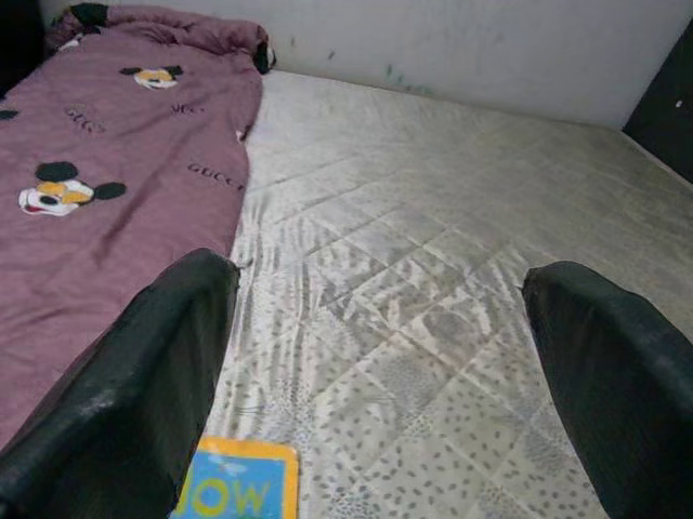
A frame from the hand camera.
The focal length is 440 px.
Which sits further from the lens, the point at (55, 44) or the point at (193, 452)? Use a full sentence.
Seen from the camera, of the point at (193, 452) and the point at (55, 44) the further one is the point at (55, 44).
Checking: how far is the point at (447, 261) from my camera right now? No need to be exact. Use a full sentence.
The distance between the camera and the point at (447, 261) comes out to 742 mm.
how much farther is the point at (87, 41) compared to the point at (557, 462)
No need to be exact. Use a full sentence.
The point at (87, 41) is farther from the camera than the point at (557, 462) by 579 mm.
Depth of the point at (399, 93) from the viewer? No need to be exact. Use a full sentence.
In this image, the depth of the point at (399, 93) is roughly 1358 mm.
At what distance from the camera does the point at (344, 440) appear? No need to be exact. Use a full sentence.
In camera coordinates, the point at (344, 440) has a depth of 466 mm.
